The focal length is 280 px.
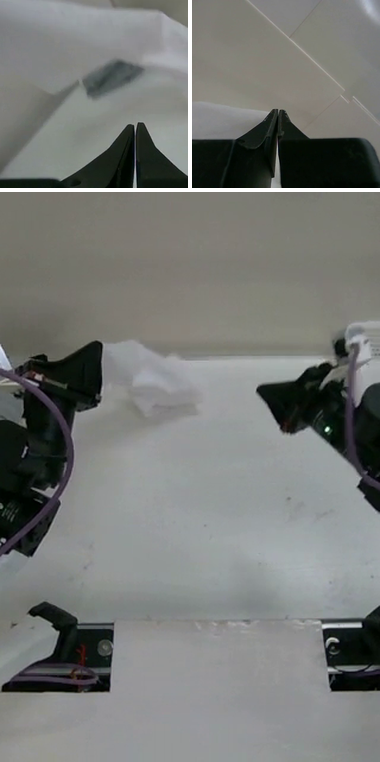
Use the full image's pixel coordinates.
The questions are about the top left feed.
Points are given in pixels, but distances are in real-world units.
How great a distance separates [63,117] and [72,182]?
2.481 feet

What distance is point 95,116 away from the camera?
2.499ft

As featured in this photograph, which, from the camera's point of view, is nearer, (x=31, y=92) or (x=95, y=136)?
(x=95, y=136)

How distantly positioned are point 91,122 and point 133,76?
17.4cm

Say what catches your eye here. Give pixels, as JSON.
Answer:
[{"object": "clothes", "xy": [185, 57]}]

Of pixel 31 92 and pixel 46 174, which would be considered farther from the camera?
pixel 31 92

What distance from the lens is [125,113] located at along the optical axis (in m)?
0.71

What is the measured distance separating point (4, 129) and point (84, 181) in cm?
81.5

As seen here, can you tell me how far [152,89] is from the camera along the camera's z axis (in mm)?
717

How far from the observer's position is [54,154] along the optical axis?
750 mm

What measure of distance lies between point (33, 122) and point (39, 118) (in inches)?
1.05

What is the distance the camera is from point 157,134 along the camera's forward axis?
2.027 ft

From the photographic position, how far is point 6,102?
0.83m

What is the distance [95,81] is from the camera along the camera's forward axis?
782mm

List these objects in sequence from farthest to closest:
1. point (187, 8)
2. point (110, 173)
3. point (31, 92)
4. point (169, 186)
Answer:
point (31, 92) → point (187, 8) → point (110, 173) → point (169, 186)

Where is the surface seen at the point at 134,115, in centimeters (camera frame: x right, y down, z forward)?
(10.4, 5.4, 69.2)

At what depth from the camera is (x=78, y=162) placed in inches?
27.24

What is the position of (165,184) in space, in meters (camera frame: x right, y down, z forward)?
(0.009, 0.011, 0.032)
